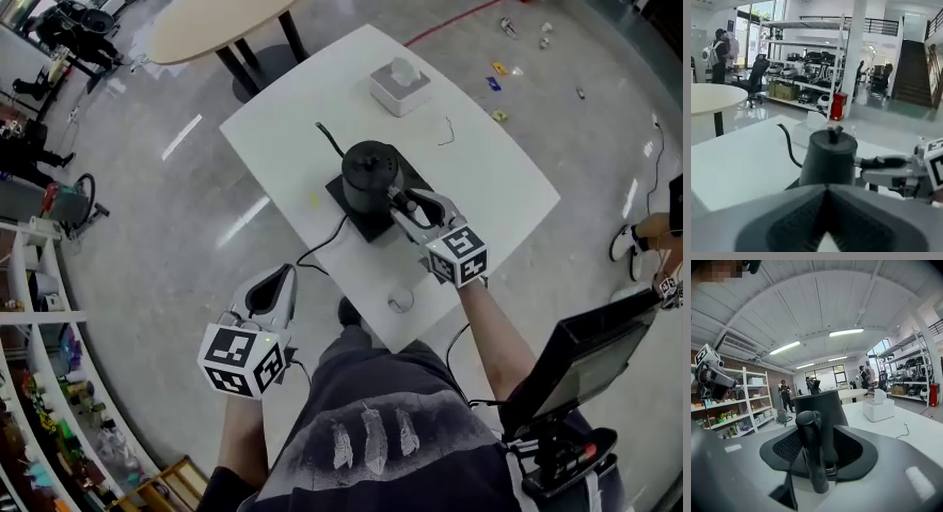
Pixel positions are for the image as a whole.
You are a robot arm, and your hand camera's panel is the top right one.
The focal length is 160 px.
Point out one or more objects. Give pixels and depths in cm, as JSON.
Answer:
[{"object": "kettle", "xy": [829, 158], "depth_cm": 29.5}]

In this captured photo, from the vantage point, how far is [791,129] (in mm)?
762

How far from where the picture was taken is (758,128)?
2.380ft

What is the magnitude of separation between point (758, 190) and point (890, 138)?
266.8cm

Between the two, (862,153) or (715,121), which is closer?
(862,153)

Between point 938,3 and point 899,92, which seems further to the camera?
point 899,92

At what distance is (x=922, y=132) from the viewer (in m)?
2.959

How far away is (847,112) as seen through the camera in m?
3.274

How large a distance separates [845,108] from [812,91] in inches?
30.79

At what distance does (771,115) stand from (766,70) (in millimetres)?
970

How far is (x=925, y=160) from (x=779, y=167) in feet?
1.328

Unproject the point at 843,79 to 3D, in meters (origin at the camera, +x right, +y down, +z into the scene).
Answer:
(0.528, -0.925, 3.055)

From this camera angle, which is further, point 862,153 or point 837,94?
point 837,94

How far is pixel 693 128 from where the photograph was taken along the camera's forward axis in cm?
214.9

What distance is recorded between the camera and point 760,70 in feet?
9.491

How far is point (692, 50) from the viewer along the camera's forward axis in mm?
3884

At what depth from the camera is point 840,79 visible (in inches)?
122.98

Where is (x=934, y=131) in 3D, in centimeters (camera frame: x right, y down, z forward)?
(243.5, 16.4, 284.7)
